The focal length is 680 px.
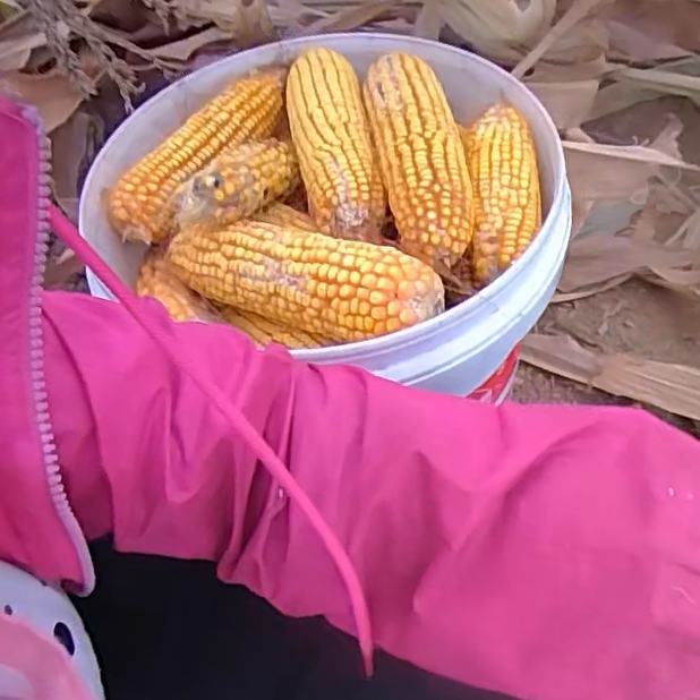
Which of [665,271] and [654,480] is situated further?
[665,271]

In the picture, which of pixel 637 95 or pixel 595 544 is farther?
pixel 637 95

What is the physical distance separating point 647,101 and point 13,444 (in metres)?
0.923

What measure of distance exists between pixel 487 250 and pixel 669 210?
0.647 meters

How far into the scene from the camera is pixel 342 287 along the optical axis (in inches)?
13.92

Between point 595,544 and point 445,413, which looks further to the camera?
point 445,413

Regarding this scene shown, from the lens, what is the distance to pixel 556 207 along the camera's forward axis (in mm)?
377

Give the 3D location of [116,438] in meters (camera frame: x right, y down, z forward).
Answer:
(-0.084, 0.032, 0.244)

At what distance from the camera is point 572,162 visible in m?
0.500

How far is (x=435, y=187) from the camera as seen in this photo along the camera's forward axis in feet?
1.236

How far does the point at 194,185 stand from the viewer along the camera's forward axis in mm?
389

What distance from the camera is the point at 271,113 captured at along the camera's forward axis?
0.504 metres

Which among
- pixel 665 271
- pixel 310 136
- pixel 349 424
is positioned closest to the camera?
pixel 349 424

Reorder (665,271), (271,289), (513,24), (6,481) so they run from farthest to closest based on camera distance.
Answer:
(665,271), (513,24), (271,289), (6,481)

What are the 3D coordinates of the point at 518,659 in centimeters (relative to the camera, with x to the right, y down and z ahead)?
(5.9, 10.9, 24.0)

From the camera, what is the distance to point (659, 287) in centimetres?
84.7

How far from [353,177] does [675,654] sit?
30.0cm

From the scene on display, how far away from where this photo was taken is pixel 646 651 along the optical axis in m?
0.223

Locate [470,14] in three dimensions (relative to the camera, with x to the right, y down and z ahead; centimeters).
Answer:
(13.6, -37.9, 76.7)

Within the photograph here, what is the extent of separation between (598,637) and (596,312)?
677 millimetres

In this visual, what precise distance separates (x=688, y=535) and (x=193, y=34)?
935 millimetres

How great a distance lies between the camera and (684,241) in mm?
886

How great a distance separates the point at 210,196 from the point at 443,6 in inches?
21.00
